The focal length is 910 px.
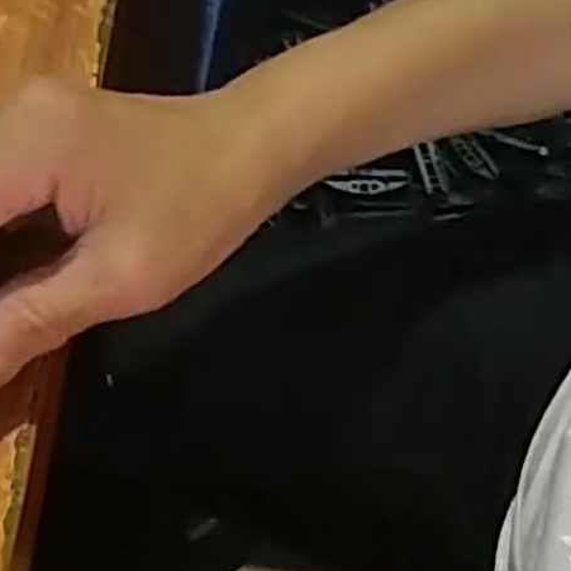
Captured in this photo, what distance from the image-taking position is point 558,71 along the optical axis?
0.334 meters

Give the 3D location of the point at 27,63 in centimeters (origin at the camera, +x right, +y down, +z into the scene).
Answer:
(-9.6, -8.2, 33.5)

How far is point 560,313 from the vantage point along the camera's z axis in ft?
1.321

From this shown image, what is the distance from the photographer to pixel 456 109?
32.7cm

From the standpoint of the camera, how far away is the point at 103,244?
0.814ft

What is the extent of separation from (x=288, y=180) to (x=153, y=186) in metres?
0.052

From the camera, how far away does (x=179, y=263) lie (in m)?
0.258

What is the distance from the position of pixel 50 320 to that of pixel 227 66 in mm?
752

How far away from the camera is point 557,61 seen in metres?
0.331

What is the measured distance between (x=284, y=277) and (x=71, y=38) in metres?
0.139

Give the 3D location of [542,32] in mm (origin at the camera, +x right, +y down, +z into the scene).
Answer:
(88, -87, 322)

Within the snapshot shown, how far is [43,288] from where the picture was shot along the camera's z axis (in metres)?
0.251

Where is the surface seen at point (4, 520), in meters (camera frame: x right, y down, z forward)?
(-0.080, 0.067, 0.254)

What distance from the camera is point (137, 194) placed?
252 millimetres

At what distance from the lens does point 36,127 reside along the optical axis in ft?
0.779

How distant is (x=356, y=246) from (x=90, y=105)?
192mm
